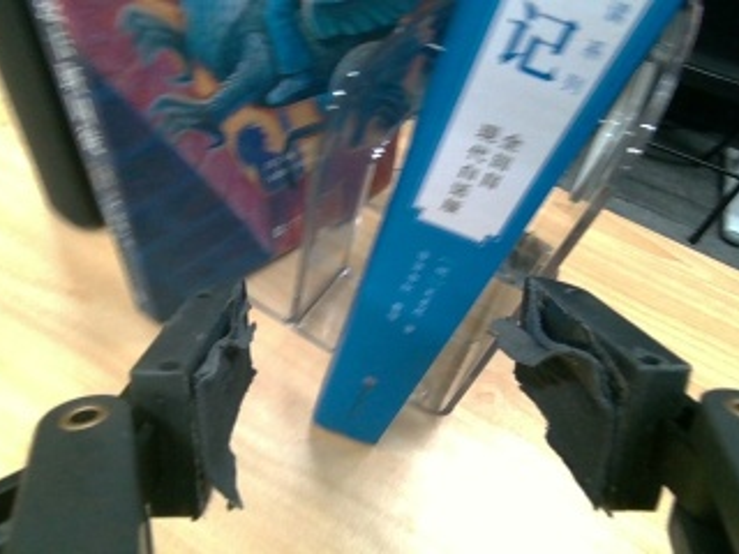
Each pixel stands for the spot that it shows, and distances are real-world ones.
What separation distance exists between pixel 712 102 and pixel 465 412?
1.999 metres

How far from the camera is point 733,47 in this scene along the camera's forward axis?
4.165 ft

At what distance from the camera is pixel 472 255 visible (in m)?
0.116

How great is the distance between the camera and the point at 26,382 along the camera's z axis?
0.194m

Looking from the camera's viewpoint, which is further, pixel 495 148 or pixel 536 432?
pixel 536 432

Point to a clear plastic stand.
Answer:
(573, 195)

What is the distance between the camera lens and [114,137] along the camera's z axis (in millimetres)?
161

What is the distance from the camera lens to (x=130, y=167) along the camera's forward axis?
0.171 m

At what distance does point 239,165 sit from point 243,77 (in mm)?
36

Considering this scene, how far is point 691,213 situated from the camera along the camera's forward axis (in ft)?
5.004

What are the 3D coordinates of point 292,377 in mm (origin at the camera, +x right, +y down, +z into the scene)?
(-34, 44, 218)

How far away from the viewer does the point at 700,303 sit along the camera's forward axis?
302mm

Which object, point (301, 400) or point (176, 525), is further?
point (301, 400)

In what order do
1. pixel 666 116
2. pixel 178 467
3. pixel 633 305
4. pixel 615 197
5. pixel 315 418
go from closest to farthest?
1. pixel 178 467
2. pixel 315 418
3. pixel 633 305
4. pixel 615 197
5. pixel 666 116

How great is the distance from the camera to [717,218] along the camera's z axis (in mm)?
1410

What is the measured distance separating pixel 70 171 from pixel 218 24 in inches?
4.18

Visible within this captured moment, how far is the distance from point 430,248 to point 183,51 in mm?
112

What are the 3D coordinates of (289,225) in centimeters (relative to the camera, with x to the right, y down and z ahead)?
(-4.1, -2.6, 25.4)
